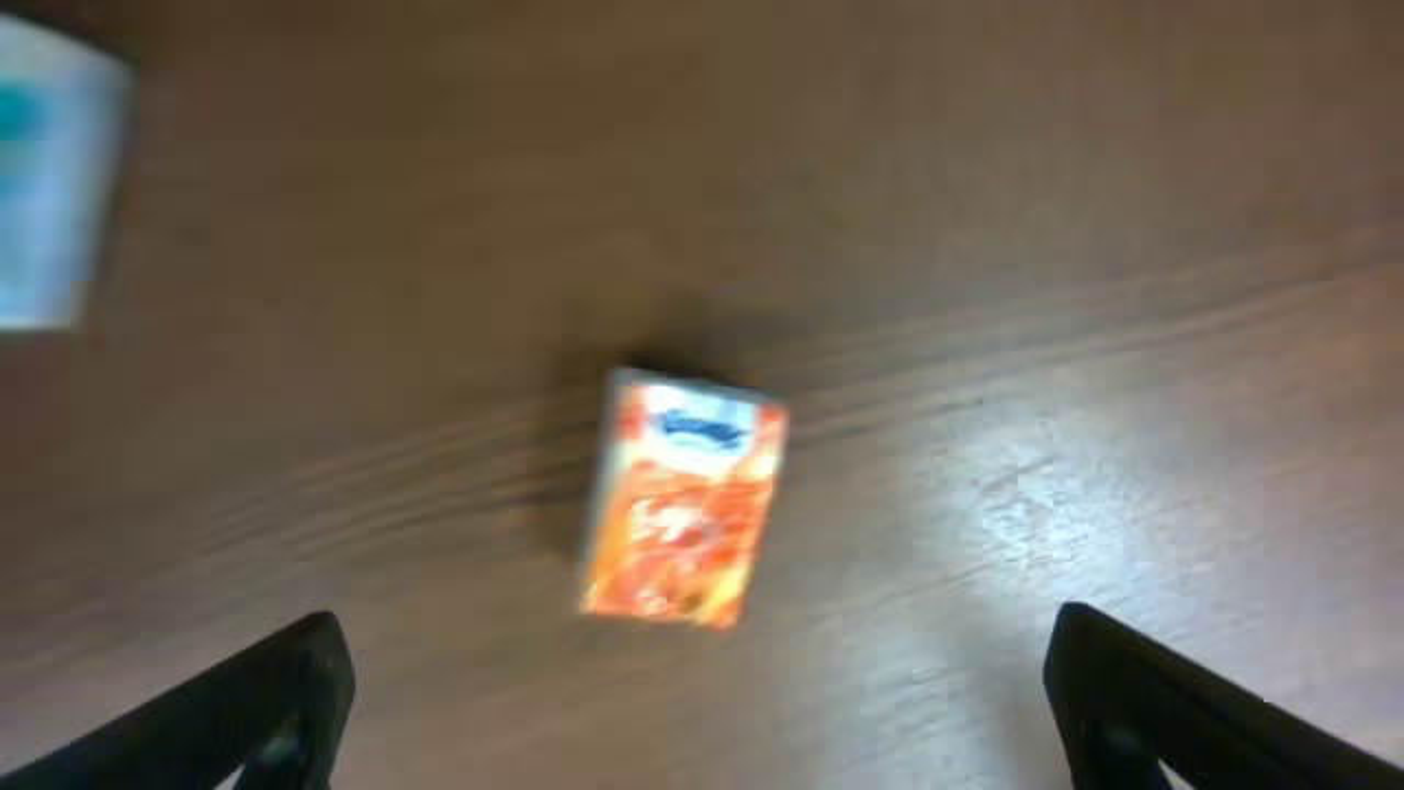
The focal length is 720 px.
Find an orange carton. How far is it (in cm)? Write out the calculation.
Location: (685, 503)
Endpoints: (662, 621), (701, 381)
Size in the image = √((701 − 662)² + (621 − 381)²) = 243 px
Physical size ≈ 7.3 cm
Depth = focal length × physical size / size in the image = 720 × 7.3 / 243 = 21.6 cm
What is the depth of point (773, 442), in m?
0.214
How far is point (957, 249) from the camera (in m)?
0.246
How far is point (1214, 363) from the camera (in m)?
0.281
